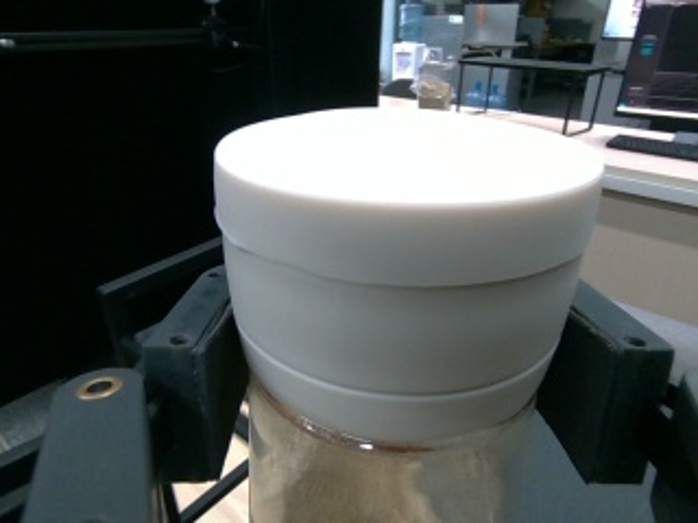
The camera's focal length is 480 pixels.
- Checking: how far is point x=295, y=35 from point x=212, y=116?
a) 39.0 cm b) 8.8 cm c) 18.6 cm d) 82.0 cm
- a) 39.0 cm
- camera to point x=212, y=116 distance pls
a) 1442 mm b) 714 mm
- a) 1442 mm
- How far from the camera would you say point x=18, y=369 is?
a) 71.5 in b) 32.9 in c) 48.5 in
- c) 48.5 in
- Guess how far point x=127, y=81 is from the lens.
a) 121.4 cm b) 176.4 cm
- a) 121.4 cm
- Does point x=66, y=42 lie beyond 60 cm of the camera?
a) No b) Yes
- b) Yes
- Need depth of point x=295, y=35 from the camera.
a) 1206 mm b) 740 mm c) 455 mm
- a) 1206 mm
